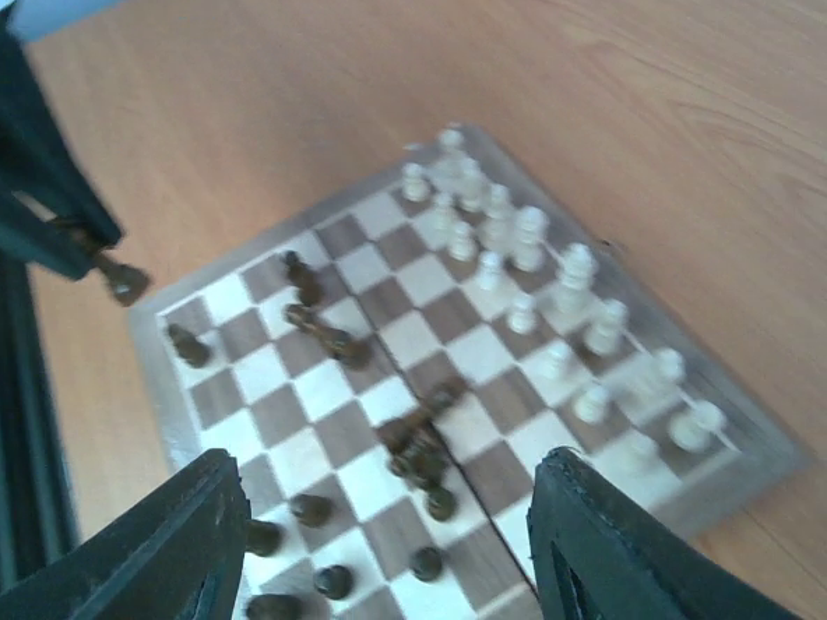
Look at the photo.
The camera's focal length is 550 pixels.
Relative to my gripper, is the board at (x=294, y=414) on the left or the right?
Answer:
left
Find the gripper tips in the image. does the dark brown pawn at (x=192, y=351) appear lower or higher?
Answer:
higher
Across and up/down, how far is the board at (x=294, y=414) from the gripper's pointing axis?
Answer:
5.5 cm left, 13.4 cm down
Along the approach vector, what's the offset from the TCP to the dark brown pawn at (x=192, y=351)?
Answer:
20.7 cm
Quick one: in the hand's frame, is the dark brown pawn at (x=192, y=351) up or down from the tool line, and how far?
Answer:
10.8 cm down
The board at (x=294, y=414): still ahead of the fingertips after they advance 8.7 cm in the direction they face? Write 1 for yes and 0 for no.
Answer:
1
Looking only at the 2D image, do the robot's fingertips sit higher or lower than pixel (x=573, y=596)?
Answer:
higher
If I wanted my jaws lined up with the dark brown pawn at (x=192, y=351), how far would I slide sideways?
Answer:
11.9 cm left
